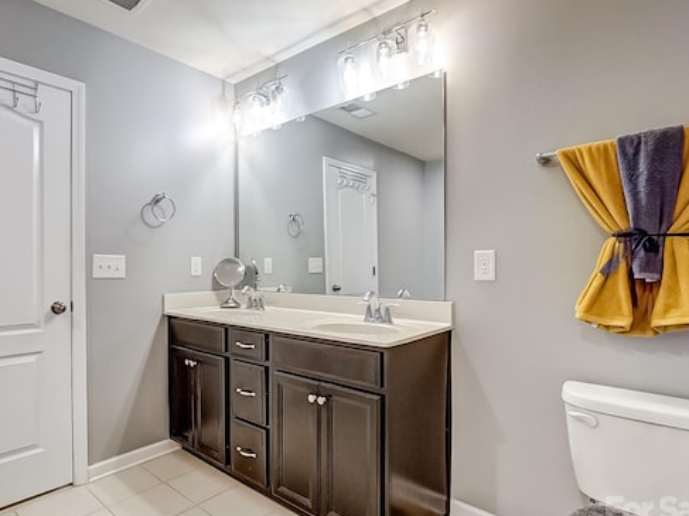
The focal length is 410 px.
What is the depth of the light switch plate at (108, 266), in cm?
222.3
